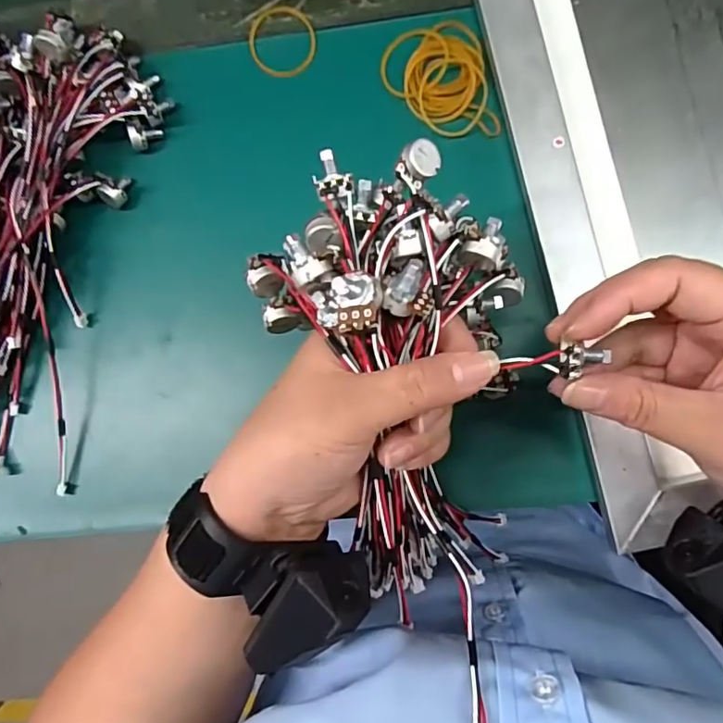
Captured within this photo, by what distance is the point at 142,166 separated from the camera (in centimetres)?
37.6

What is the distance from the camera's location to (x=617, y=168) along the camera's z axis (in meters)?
0.32

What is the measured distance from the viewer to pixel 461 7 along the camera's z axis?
344 millimetres

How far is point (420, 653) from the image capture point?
8.38 inches

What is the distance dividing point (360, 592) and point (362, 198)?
16.4 centimetres

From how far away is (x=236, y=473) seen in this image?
0.756 feet

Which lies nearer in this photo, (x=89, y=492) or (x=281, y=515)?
(x=281, y=515)

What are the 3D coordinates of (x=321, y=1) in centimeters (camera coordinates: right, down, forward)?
(-2.3, -22.6, 36.0)

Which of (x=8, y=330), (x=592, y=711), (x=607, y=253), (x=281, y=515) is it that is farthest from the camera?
(x=8, y=330)

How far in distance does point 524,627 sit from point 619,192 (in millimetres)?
247

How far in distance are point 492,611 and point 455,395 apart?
0.490 feet

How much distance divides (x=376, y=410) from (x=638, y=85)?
26.3 centimetres

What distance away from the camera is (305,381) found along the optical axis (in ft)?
0.74

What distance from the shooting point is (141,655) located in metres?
0.26

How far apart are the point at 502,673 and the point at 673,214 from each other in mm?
263

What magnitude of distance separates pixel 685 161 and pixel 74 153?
36.1 centimetres

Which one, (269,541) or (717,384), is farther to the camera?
(269,541)

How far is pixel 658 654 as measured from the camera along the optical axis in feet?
0.93

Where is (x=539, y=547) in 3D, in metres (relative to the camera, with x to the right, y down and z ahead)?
(0.130, 0.136, 0.390)

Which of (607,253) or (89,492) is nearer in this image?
(607,253)

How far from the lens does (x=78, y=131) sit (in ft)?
1.16

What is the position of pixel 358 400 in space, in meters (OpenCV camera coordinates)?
(0.000, 0.015, 0.211)

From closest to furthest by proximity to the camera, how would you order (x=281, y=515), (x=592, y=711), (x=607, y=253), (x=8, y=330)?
1. (x=592, y=711)
2. (x=281, y=515)
3. (x=607, y=253)
4. (x=8, y=330)
